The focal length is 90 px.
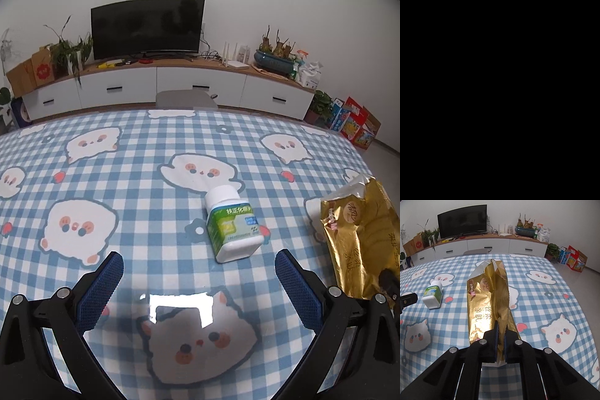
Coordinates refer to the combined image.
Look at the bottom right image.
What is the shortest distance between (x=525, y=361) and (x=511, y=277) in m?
0.26

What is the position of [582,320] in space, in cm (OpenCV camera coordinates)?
(23.7, 5.8, 19.2)

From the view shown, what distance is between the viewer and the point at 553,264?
1373 millimetres

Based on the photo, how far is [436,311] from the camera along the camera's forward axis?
0.20 meters

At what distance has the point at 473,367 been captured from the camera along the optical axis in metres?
0.05

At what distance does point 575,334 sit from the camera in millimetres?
166

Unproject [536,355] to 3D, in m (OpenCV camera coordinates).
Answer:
(0.030, 0.047, 0.065)

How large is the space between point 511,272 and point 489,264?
0.512 feet

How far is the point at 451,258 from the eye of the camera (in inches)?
14.73

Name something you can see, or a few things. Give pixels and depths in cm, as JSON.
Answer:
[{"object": "checked tablecloth", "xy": [537, 307], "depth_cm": 21.5}, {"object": "gold foil bag", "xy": [490, 306], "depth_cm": 16.5}]

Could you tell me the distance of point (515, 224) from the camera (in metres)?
1.06

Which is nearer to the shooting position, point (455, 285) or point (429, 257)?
point (455, 285)

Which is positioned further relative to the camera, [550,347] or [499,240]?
[499,240]

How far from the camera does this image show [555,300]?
23.5 centimetres

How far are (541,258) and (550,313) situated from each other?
0.32 meters

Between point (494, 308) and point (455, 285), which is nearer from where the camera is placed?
point (494, 308)

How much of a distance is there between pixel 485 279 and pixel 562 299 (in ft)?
0.74

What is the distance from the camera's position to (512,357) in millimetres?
64
